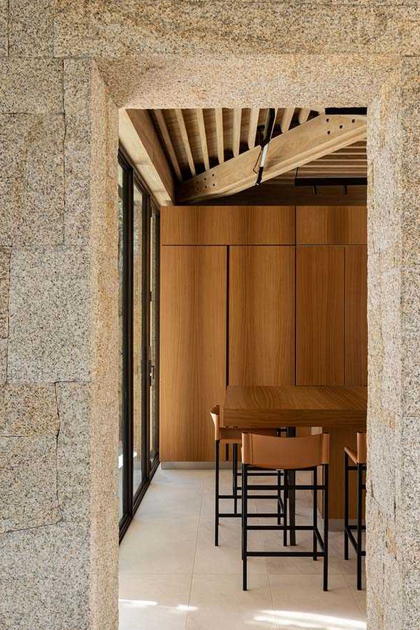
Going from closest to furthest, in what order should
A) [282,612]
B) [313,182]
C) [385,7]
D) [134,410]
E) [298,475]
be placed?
[385,7]
[282,612]
[134,410]
[298,475]
[313,182]

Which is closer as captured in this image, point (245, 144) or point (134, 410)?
point (134, 410)

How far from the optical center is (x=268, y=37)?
1.85 m

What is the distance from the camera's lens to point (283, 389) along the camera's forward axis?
4.65 meters

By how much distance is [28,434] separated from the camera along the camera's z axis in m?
1.83

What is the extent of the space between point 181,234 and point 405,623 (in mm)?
4670

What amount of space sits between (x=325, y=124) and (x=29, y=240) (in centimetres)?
339

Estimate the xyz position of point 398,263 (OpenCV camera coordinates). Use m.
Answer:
(0.60, -0.16, 1.86)

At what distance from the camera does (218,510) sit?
3931 mm

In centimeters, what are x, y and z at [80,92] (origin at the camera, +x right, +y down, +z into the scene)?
(-39, -67, 187)

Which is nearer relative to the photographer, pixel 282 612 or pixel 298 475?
pixel 282 612

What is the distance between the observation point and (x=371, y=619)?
213 centimetres

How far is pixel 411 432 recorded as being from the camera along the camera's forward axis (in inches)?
69.8

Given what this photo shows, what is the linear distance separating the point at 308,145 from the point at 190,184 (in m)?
1.86

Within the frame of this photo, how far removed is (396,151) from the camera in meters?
1.89

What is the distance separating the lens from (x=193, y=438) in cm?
591

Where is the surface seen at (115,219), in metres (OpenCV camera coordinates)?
(-0.35, -0.35, 2.26)

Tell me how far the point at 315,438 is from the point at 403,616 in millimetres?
1380

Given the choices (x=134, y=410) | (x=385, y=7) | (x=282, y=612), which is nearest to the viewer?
(x=385, y=7)

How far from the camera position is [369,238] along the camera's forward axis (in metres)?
2.28

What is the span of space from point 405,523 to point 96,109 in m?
1.63

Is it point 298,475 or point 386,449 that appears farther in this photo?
point 298,475

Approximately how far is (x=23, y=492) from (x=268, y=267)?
14.4 feet
